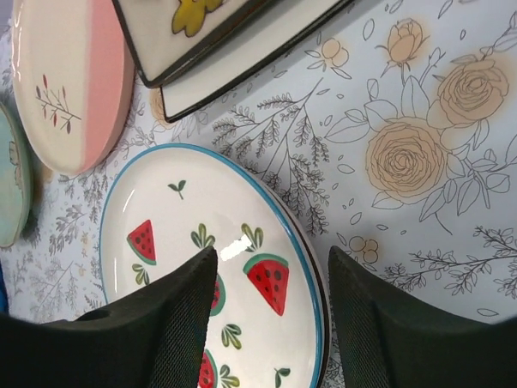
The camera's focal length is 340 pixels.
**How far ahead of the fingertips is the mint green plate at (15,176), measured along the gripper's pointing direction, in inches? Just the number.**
8.5

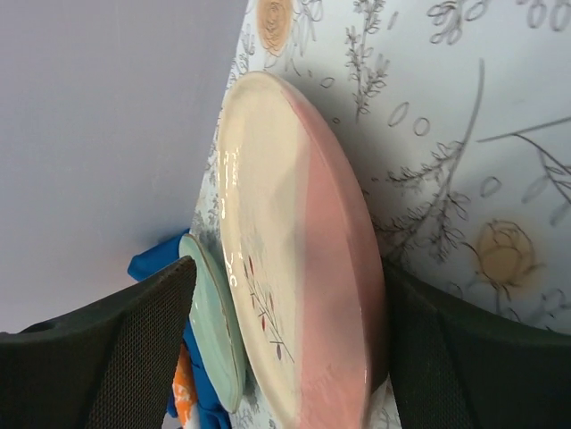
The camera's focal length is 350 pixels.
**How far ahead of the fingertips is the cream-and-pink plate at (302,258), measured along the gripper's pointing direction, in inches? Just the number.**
0.8

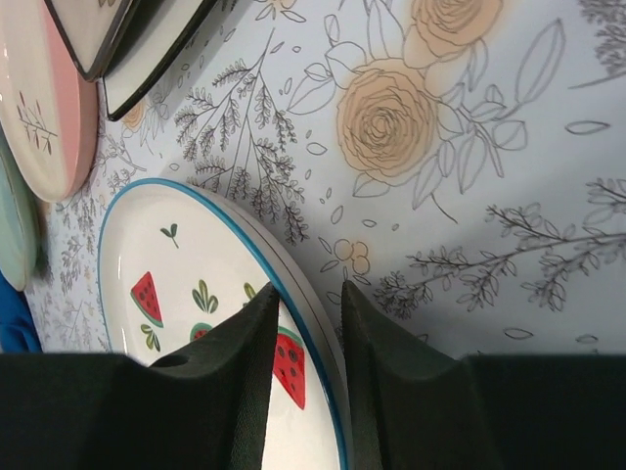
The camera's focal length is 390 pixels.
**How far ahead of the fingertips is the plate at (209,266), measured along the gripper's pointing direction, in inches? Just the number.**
1.4

